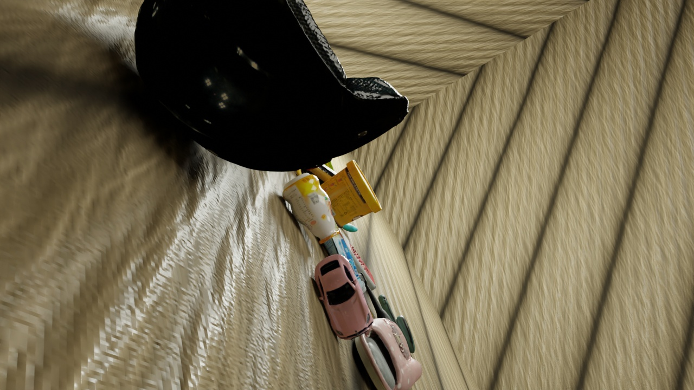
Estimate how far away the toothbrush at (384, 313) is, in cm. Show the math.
Edges: (358, 276), (413, 338)
Actual span across the line of sight ≈ 15.6 cm
Span in pixels = √((413 − 358)² + (338 − 276)²) = 83 px
Focal length ≈ 500 px
Depth = focal length × actual span ÷ span in pixels = 500 × 15.6 ÷ 83 = 94.0 cm
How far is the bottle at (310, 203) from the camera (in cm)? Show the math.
Edges: (294, 177), (330, 237)
Actual span across the line of sight ≈ 10.9 cm
Span in pixels = √((330 − 294)² + (237 − 177)²) = 70 px
Depth = focal length × actual span ÷ span in pixels = 500 × 10.9 ÷ 70 = 77.9 cm
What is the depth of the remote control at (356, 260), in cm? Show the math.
Edges: (340, 232), (375, 288)
Actual span across the line of sight ≈ 13.9 cm
Span in pixels = √((375 − 340)² + (288 − 232)²) = 66 px
Depth = focal length × actual span ÷ span in pixels = 500 × 13.9 ÷ 66 = 105.3 cm
